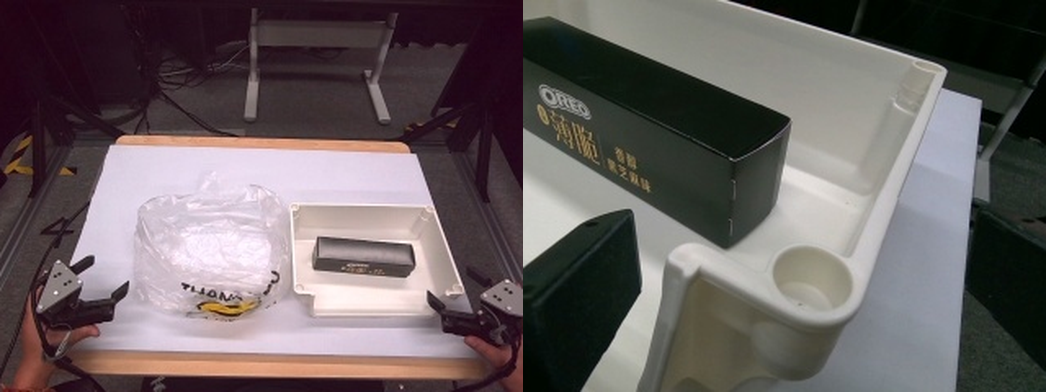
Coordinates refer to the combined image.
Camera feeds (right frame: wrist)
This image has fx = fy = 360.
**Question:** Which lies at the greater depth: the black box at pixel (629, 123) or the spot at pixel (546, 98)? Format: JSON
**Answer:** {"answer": "spot at pixel (546, 98)"}

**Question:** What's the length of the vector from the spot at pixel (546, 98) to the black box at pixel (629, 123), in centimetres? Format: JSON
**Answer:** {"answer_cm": 6.6}

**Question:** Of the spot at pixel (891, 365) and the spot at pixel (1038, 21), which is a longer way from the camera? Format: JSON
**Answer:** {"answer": "spot at pixel (1038, 21)"}

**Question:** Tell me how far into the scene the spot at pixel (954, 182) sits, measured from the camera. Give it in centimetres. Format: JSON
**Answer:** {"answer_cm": 26.9}

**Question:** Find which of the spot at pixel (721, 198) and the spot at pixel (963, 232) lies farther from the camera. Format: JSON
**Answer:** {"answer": "spot at pixel (963, 232)"}

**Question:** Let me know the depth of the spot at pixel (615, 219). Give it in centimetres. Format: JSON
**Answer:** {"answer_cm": 7.8}

